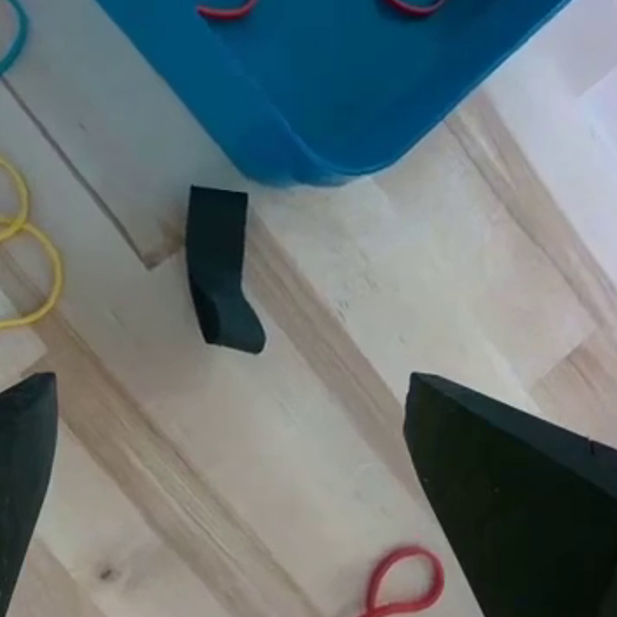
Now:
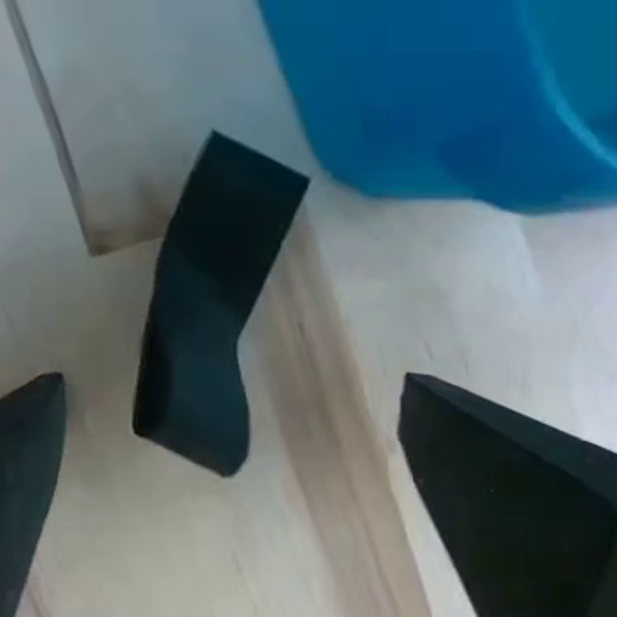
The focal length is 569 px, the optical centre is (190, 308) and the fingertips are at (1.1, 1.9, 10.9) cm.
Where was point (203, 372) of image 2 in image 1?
[230, 306]
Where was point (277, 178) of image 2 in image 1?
[231, 198]
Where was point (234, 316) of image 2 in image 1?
[234, 275]
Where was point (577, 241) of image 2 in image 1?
[406, 171]
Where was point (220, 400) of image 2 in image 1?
[242, 318]
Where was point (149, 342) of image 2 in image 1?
[196, 303]
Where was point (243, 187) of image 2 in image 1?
[215, 209]
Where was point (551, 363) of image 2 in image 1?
[414, 242]
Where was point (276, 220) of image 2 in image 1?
[238, 219]
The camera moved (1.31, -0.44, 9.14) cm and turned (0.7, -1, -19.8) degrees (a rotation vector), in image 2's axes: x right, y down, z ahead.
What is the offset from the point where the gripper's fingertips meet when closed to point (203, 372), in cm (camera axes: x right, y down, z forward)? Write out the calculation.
Same point in image 1: (230, 306)
Lens distortion: small
Corrected for the turn = (230, 306) rotated by (-0.7, 1, 19.8) degrees = (237, 328)
Shift in y = 328 - 372 = -44 px
Pixels from centre = 328 - 308 = 20 px
Depth = (focal length · move down - pixels from centre · move ahead) / shift = (569 · (-0.44) - 20 · 9.14) / (-44) = (-250.36 - 182.8) / (-44) = -433.16 / (-44) = 9.8 cm
Right of the camera = (x - centre x) · depth / focal length = (203 - 190) · 9.8 / 569 = 0.2 cm
Down from the camera = (y - centre y) · depth / focal length = (372 - 308) · 9.8 / 569 = 1.1 cm
From the fingertips = (right, down, depth) - fingertips = (0.2, 1.1, 9.8) - (1.1, 1.9, 10.9) = (-0.9, -0.8, -1.1) cm
Would the fingertips close on that exact spot? maybe
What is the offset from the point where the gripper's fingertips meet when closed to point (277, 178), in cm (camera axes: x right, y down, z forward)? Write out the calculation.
Same point in image 1: (231, 198)
Lens distortion: small
Corrected for the turn = (231, 198) rotated by (-0.7, 1, 19.8) degrees = (274, 227)
Shift in y = 227 - 178 = 49 px
Pixels from centre = 227 - 308 = -81 px
Depth = (focal length · move down - pixels from centre · move ahead) / shift = (569 · (-0.44) - (-81) · 9.14) / 49 = (-250.36 - (-740.34)) / 49 = 489.98 / 49 = 10.0 cm
Right of the camera = (x - centre x) · depth / focal length = (277 - 190) · 10.0 / 569 = 1.5 cm
Down from the camera = (y - centre y) · depth / focal length = (178 - 308) · 10.0 / 569 = -2.3 cm
From the fingertips = (right, down, depth) - fingertips = (1.5, -2.3, 10.0) - (1.1, 1.9, 10.9) = (0.4, -4.2, -0.9) cm
Would the fingertips close on that exact spot? no
